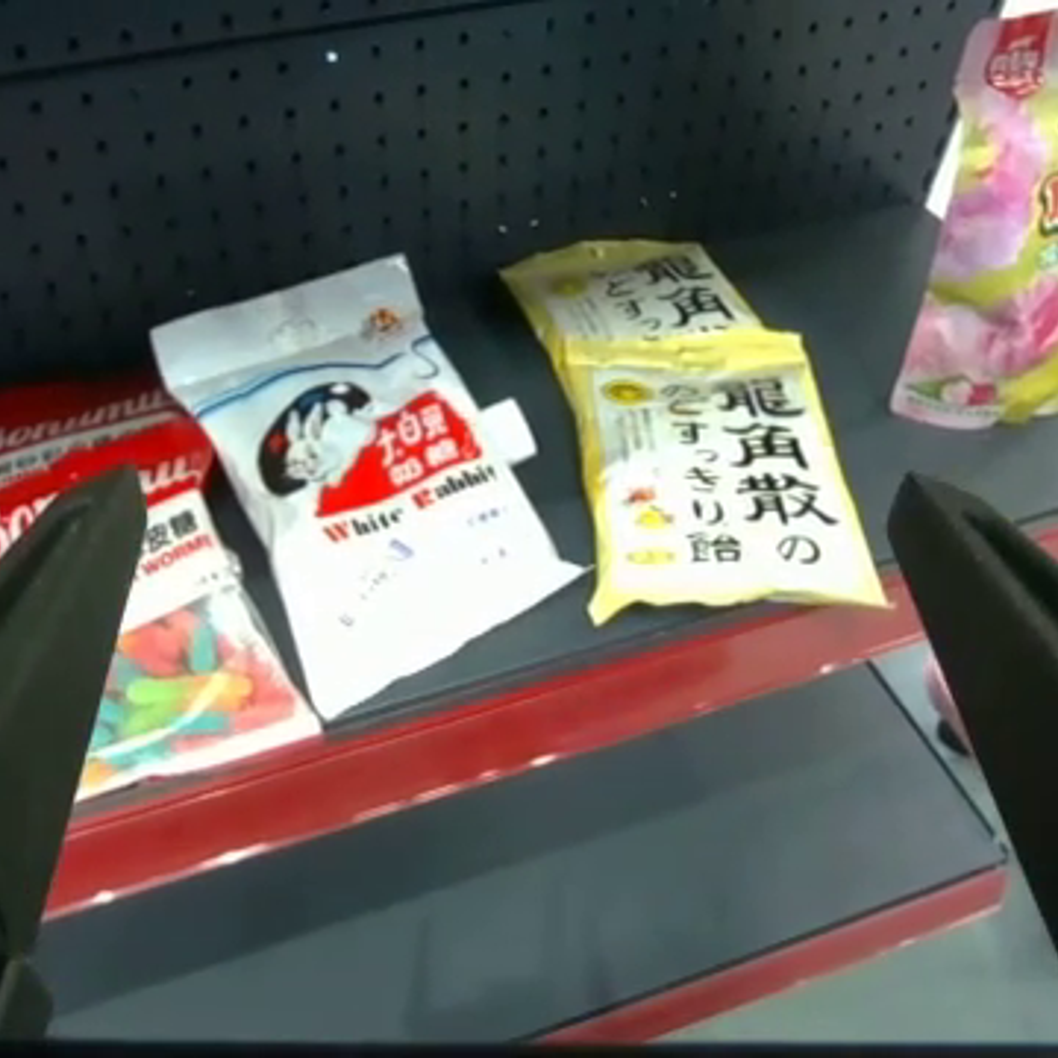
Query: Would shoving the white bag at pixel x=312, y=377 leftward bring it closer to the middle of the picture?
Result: no
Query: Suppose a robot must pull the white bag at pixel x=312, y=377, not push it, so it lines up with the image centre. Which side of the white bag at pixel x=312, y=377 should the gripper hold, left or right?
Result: right
